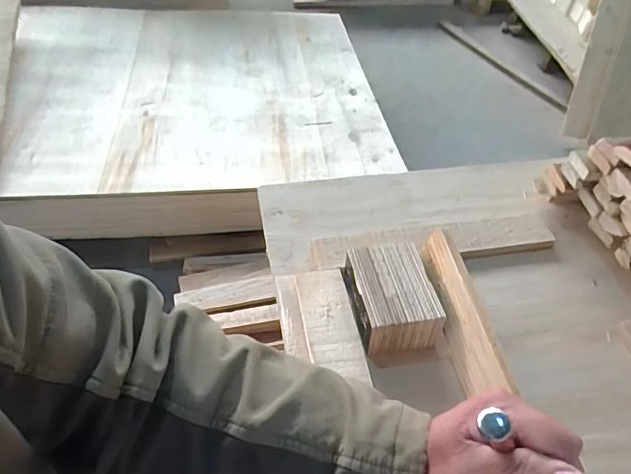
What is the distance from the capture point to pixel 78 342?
0.905ft

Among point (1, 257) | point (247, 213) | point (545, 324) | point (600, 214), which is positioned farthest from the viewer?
point (247, 213)

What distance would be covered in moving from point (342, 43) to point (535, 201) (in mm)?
1736

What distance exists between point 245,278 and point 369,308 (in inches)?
27.84

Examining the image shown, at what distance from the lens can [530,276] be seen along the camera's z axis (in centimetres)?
67.6

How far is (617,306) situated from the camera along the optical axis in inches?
25.49

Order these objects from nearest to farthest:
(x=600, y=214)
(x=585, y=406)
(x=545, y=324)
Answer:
(x=585, y=406), (x=545, y=324), (x=600, y=214)

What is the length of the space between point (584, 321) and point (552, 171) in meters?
0.24

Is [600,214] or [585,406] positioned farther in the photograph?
[600,214]

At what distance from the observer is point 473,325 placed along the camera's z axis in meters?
0.52

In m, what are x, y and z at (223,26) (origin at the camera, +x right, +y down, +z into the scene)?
(-0.437, -0.996, 2.289)

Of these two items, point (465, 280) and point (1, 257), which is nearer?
point (1, 257)

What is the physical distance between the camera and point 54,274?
279 millimetres

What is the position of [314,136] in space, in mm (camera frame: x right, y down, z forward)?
(-5, -335, 1610)

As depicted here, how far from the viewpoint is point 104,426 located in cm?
28.6

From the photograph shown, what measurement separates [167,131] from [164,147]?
2.73 inches

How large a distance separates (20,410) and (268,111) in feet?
4.85

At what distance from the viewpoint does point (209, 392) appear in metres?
0.32

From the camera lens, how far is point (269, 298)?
1.13 m

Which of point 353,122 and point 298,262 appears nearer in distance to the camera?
point 298,262

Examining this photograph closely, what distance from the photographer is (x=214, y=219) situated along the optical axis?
4.636 ft

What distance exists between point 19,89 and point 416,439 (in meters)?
1.69

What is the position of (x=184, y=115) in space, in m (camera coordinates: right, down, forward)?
(-0.428, -0.396, 1.573)
